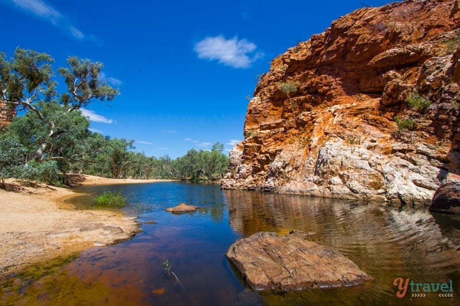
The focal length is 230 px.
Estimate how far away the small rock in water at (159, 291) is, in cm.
550.8
